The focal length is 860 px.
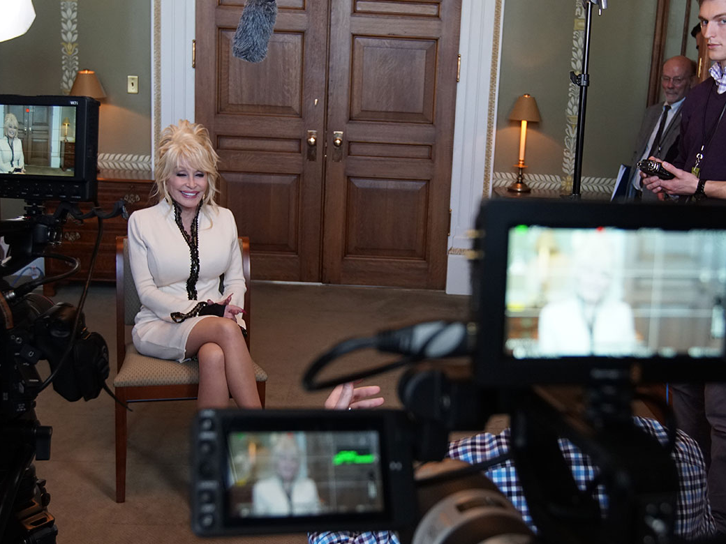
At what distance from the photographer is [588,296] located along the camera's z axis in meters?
0.64

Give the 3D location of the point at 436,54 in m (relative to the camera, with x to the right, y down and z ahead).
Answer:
(0.45, -1.32, 5.19)

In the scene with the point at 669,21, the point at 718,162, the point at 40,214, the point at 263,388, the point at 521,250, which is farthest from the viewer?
the point at 669,21

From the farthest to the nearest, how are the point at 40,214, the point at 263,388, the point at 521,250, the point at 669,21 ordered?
the point at 669,21, the point at 263,388, the point at 40,214, the point at 521,250

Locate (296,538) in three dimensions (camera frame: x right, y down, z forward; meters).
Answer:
(-0.19, 0.77, 2.50)

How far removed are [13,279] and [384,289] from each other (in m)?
2.21

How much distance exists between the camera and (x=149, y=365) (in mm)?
2654

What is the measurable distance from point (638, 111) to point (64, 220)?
4.23 meters

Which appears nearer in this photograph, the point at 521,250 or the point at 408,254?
the point at 521,250

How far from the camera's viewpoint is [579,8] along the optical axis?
5.00 m

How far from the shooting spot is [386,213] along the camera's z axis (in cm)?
537

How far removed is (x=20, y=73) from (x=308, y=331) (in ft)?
8.10

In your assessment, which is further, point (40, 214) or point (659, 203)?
point (40, 214)

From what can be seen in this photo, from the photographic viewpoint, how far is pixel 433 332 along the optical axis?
67cm

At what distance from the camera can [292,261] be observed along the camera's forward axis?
543 centimetres

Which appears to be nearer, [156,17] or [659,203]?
[659,203]

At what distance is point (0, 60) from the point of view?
5.20m

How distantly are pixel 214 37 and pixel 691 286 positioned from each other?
15.9 feet

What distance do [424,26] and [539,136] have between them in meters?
0.96

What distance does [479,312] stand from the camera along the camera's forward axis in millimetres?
624

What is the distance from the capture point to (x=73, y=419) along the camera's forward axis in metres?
3.32

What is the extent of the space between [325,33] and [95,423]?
9.43 ft

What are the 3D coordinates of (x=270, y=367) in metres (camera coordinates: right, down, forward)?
(-0.42, 0.44, 3.94)
